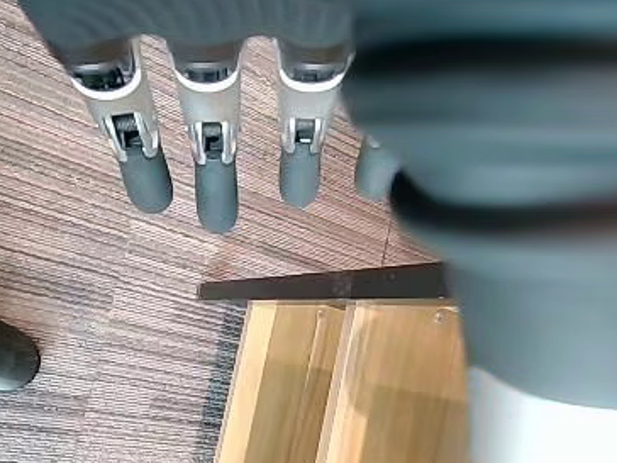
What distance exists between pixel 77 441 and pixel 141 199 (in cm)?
46.5

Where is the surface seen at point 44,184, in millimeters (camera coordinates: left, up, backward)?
(280, 52, -519)

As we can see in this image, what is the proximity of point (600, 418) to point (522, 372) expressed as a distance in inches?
0.41

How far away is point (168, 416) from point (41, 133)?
1.146 feet

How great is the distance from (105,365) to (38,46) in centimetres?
34.8

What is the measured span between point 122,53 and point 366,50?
7.8cm

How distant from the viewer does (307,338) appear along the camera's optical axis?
51.7 centimetres

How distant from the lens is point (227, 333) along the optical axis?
62.9cm

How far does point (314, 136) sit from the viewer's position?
15.8cm

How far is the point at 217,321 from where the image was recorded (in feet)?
2.04

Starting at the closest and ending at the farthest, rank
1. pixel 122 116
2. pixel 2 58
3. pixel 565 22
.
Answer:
pixel 565 22 < pixel 122 116 < pixel 2 58

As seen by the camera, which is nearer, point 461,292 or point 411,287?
point 461,292

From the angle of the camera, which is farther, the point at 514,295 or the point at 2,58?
the point at 2,58

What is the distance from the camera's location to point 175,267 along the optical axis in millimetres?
597

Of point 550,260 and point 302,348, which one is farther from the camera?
point 302,348

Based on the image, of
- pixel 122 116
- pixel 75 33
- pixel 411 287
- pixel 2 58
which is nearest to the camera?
pixel 75 33

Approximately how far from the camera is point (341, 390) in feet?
1.27

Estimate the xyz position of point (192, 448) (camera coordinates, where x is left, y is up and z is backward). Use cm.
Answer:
(14.1, -26.6, -58.5)

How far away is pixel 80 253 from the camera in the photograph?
0.53 metres

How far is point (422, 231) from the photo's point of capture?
67 mm

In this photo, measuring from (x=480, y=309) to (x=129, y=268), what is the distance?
54.8 centimetres

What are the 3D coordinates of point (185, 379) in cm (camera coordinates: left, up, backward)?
(14.9, -17.9, -59.0)

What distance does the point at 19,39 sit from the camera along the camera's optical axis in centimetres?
51.9
